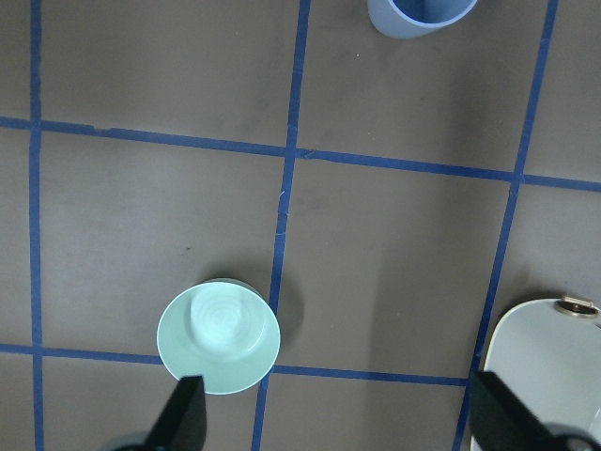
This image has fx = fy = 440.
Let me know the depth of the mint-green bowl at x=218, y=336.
about 47.3 cm
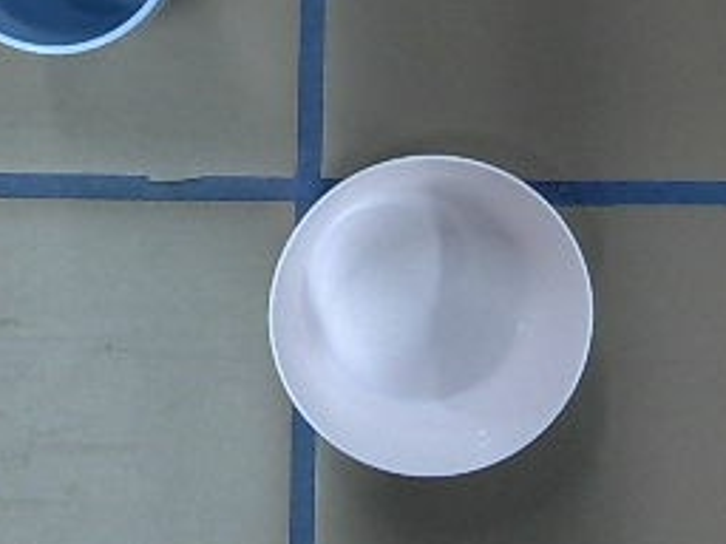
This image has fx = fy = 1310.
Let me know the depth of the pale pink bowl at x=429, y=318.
about 53.3 cm
